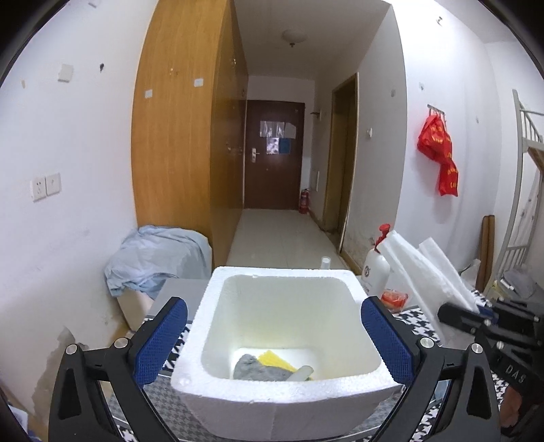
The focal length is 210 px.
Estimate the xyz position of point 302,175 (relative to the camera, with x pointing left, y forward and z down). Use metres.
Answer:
(-0.523, 3.736, -1.132)

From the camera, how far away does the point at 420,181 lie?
1197mm

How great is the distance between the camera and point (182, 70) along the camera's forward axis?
0.936m

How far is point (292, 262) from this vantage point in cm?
213.0

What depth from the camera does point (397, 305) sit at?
399mm

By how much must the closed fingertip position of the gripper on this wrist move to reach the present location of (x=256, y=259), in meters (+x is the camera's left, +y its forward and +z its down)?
(0.182, 2.035, 0.205)

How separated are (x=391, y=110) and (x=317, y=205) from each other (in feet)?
6.909

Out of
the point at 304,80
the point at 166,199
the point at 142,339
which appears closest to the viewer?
the point at 142,339

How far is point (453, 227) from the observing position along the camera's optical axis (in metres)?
1.359

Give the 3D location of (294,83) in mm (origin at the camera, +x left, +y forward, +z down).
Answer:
(-386, 3067, -2804)

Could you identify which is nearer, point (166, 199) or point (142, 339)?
point (142, 339)

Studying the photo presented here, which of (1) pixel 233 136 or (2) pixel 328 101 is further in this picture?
(2) pixel 328 101

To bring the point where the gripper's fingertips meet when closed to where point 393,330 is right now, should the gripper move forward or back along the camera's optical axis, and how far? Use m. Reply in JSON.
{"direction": "back", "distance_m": 0.056}

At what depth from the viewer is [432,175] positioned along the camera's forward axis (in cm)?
118.0

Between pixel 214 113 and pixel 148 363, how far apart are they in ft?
4.678

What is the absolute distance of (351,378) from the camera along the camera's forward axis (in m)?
0.120

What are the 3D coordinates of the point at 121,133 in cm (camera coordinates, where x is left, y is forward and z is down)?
(97.0, 94.7, -65.6)

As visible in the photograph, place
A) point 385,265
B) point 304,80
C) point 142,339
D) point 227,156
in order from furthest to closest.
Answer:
point 304,80 → point 227,156 → point 385,265 → point 142,339

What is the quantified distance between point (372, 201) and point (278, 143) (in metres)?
2.431

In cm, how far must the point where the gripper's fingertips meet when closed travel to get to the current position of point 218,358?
12.0

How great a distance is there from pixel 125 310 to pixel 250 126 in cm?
340.5

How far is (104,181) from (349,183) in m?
2.237

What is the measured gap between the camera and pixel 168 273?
0.941 meters

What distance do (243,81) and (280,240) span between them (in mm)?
2360

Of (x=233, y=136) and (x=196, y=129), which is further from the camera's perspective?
(x=233, y=136)

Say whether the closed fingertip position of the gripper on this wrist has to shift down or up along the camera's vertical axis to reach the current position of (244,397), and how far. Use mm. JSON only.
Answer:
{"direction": "down", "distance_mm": 70}

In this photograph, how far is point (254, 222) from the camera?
3202 millimetres
